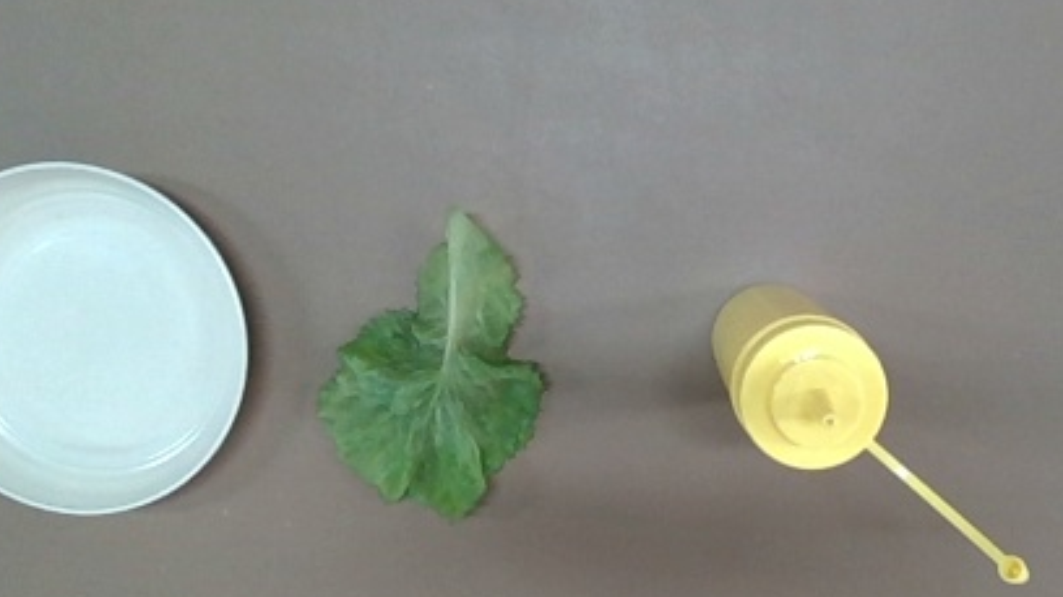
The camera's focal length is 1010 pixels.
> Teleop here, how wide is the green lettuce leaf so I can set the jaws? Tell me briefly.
The green lettuce leaf: about 13.8 cm.
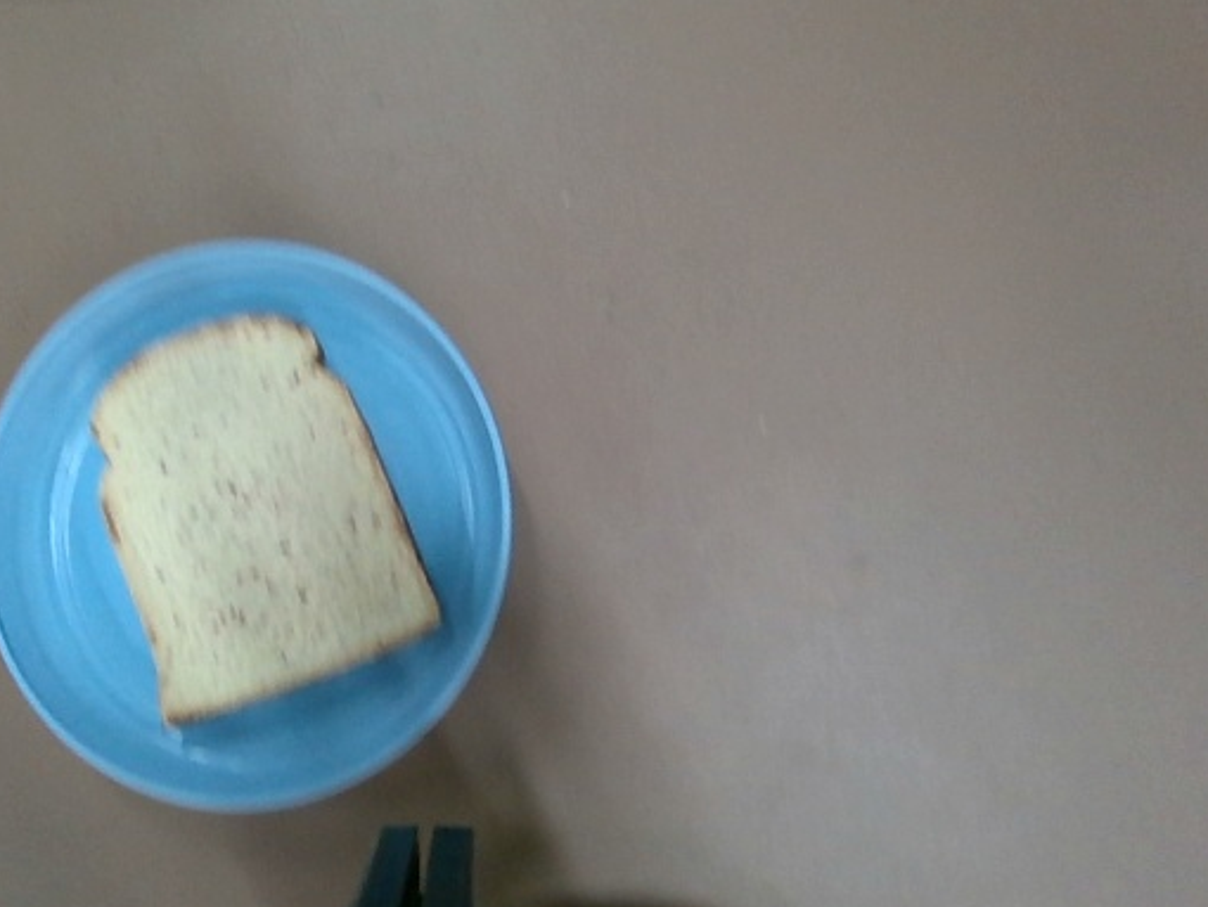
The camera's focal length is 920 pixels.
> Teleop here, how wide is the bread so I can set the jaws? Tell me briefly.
The bread: about 9.9 cm.
